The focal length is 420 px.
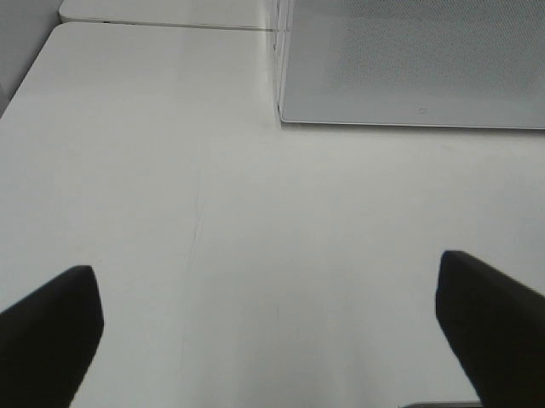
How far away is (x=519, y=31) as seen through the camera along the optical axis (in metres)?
0.433

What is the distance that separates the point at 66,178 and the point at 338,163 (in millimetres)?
304

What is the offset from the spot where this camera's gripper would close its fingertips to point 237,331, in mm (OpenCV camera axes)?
(-29, 94, 241)

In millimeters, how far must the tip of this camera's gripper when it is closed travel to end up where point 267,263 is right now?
290

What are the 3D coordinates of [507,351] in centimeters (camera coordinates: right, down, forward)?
(5.1, 3.6, 9.1)

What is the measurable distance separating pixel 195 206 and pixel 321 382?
0.693 feet

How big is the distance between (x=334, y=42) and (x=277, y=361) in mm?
313

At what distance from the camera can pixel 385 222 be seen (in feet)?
1.466

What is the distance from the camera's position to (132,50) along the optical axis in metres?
0.624

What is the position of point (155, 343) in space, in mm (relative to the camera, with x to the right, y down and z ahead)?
(-96, 132, 352)

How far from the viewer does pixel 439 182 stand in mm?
488

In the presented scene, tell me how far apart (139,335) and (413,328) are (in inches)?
9.33

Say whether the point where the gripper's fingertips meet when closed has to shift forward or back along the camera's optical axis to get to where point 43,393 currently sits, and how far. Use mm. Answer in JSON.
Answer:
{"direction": "back", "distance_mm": 28}

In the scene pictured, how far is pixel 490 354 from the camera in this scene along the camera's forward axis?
98 millimetres

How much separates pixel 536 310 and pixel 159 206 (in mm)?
396

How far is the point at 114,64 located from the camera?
1.968ft

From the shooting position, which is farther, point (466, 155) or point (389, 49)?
point (466, 155)

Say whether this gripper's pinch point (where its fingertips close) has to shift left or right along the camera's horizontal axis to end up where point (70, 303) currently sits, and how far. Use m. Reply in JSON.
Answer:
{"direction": "left", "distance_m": 0.049}

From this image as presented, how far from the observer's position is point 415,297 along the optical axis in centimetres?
39.4

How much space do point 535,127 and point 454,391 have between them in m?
0.364

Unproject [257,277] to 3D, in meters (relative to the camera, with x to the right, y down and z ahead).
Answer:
(-0.013, 0.087, 0.396)

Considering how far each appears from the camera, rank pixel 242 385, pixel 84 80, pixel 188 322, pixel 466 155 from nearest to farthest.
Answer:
pixel 242 385 < pixel 188 322 < pixel 466 155 < pixel 84 80

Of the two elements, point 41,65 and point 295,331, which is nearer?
point 295,331

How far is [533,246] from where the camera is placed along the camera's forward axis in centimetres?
43.8

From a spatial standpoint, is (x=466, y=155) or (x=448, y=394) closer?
(x=448, y=394)

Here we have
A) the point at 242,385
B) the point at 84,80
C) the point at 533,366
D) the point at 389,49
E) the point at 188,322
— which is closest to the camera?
the point at 533,366

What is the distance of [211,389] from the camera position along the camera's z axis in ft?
1.087
